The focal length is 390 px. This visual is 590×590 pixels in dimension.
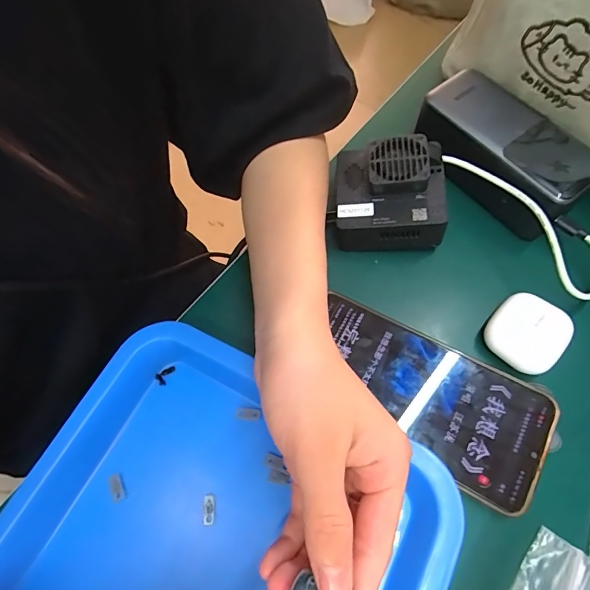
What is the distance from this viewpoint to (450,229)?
0.997 ft

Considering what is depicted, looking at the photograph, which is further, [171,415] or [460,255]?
[460,255]

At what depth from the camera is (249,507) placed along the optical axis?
22.7 cm

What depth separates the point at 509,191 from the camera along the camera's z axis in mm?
267

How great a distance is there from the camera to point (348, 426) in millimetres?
163

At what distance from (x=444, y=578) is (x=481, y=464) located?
68 mm

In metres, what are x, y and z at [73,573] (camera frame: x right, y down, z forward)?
(-0.130, 0.164, 0.227)

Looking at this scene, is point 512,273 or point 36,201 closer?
point 36,201

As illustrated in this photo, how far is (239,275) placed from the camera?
29.0 cm

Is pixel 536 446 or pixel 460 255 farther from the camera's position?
pixel 460 255

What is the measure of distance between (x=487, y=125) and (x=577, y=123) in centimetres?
6.3

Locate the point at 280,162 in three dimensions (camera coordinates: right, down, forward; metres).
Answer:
(-0.010, -0.089, 0.260)

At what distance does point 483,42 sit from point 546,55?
51 millimetres

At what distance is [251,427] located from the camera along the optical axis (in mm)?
243

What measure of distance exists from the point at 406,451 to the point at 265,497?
10.1 cm

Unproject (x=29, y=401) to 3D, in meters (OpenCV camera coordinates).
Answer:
(-0.193, 0.078, 0.281)

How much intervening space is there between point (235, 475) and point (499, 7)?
360mm

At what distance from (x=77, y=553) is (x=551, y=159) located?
0.44 m

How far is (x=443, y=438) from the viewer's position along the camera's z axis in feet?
0.77

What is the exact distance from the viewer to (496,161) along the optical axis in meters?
0.27

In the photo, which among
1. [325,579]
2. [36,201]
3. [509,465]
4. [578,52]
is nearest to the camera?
[325,579]

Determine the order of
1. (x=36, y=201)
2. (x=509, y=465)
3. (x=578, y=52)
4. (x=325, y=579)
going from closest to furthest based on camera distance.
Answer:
(x=325, y=579) < (x=36, y=201) < (x=509, y=465) < (x=578, y=52)

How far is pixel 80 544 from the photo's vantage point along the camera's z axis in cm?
23.3
